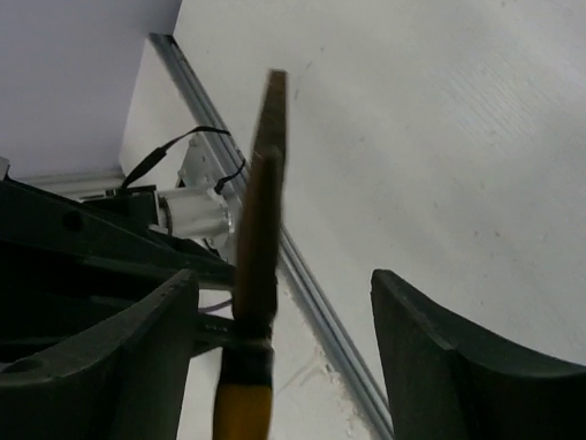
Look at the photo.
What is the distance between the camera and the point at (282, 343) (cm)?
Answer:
51.4 centimeters
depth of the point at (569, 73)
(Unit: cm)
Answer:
24.8 centimeters
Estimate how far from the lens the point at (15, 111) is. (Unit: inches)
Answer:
26.0 inches
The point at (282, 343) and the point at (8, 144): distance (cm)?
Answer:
54.2 centimeters
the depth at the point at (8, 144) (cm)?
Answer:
70.2 centimeters
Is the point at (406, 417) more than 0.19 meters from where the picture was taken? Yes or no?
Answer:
no
